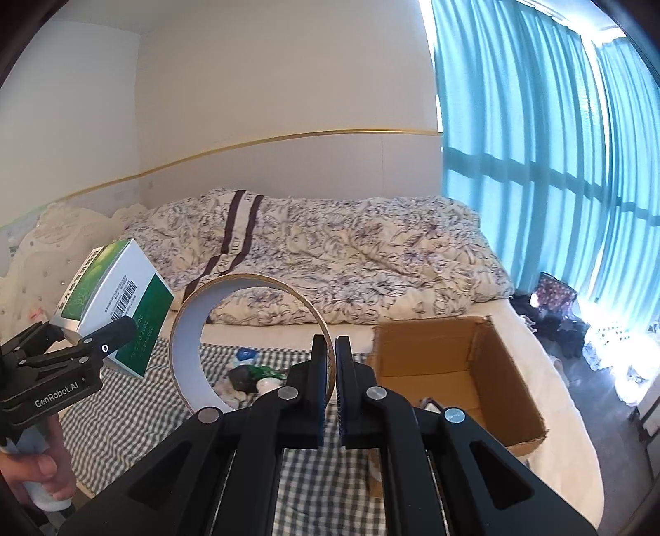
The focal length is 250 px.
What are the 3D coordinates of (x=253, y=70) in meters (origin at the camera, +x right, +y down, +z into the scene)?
(-0.448, -1.206, 1.075)

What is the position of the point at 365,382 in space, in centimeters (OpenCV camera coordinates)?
(1.3, 3.9, 8.8)

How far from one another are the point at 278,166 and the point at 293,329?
3.254ft

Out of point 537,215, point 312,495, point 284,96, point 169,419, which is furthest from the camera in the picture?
point 537,215

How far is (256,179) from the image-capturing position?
1352 millimetres

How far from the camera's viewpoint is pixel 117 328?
129 mm

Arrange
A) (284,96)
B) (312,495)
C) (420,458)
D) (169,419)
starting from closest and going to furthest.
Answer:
(420,458)
(312,495)
(169,419)
(284,96)

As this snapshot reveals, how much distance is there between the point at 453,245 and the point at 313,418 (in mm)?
817

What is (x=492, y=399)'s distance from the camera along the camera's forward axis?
349mm

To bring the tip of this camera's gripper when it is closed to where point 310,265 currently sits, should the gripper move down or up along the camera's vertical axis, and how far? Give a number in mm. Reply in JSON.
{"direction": "up", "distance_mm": 76}

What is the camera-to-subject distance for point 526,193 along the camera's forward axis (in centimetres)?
119.6

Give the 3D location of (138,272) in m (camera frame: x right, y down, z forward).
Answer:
(-0.153, -0.004, 0.163)

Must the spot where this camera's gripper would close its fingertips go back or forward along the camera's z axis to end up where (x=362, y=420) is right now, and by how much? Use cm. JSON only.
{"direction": "back", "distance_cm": 5.9}

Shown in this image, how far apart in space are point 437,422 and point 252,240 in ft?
3.458

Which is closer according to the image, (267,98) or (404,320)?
(404,320)

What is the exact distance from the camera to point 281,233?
3.511ft

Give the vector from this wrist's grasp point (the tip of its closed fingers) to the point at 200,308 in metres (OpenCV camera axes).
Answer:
(-0.077, -0.018, 0.006)

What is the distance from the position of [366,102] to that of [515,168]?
0.973 metres

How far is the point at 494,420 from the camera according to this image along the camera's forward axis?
32.3 cm

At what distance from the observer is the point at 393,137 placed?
3.841 ft

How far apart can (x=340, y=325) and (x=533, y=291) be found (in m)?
1.764

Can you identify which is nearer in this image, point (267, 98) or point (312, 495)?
point (312, 495)

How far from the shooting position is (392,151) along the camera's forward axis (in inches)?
47.45

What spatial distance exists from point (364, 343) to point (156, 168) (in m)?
1.804

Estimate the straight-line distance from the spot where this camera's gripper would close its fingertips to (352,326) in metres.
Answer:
0.577

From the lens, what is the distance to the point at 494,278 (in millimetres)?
639
